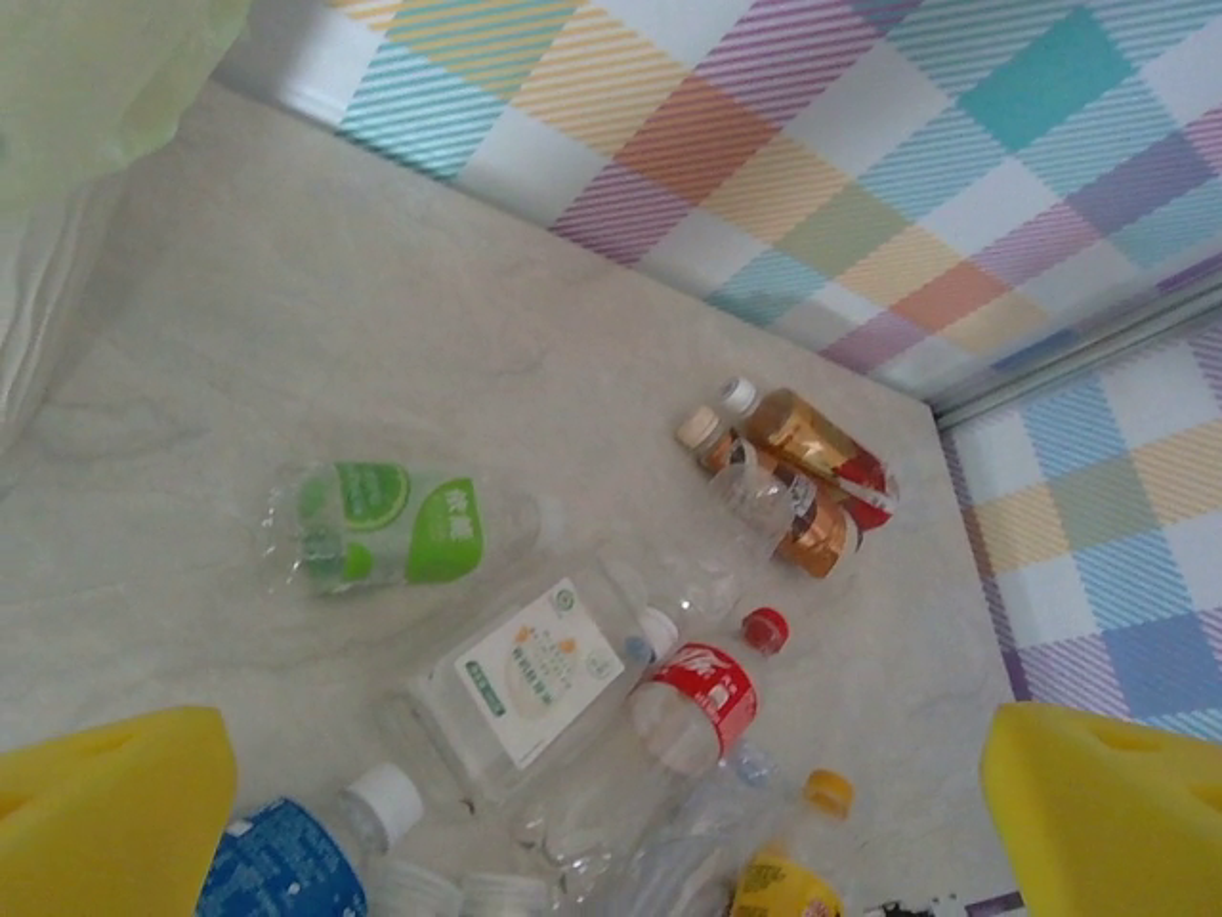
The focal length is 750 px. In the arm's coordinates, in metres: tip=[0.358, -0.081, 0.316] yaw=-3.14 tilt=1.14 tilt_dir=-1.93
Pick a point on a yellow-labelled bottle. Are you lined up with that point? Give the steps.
Yellow-labelled bottle: pixel (795, 874)
Spot straight below the gripper: (141, 871)
Offset right in the picture ~ 0.322 m
Offset up in the picture ~ 0.006 m
Picture right, in the arm's axes = (cos(yaw), sin(yaw)) = (cos(-3.14), sin(-3.14)) = (-1.000, -0.002)
Picture up, in the arm's axes = (-sin(yaw), cos(yaw)) = (0.002, -1.000)
Move = offset right * picture right + offset up * picture up = 0.322 * (-1.000, -0.002) + 0.006 * (0.002, -1.000) = (-0.322, -0.007) m
New position = tip + move = (0.358, -0.081) + (-0.322, -0.007) = (0.036, -0.088) m
Length of the move = sqrt((-0.322)**2 + (-0.007)**2) = 0.322 m
Lined up (within 0.02 m)? 0.322 >= 0.02, so no
